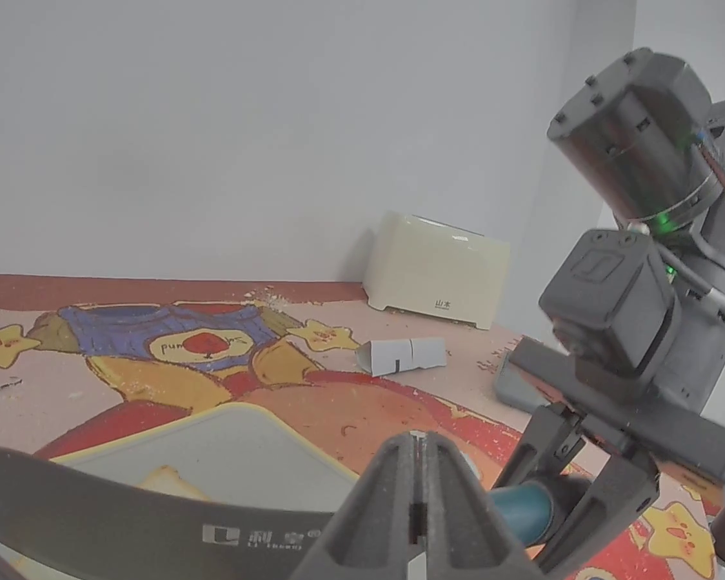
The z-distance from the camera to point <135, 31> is 27.2 centimeters.
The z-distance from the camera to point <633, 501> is 7.8 centimeters.
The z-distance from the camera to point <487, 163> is 87.6 centimeters.
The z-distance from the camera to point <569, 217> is 110.4 centimeters.
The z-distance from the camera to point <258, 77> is 39.4 centimeters.
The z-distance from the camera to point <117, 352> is 23.2 centimeters.
